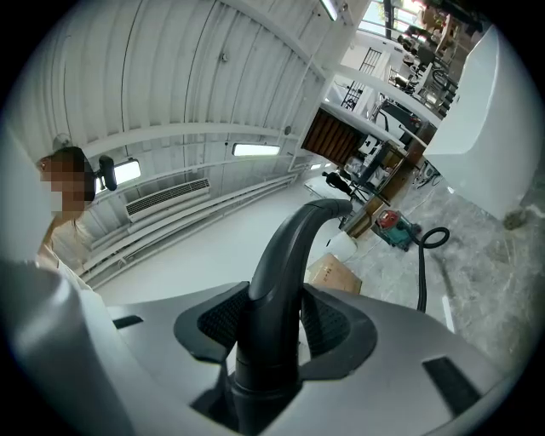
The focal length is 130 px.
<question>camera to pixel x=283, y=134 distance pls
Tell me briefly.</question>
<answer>Maybe 7.7 feet.</answer>
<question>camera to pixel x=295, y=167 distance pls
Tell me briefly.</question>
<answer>Maybe 12.9 feet.</answer>
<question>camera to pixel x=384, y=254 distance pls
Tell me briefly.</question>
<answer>Maybe 4.6 feet.</answer>
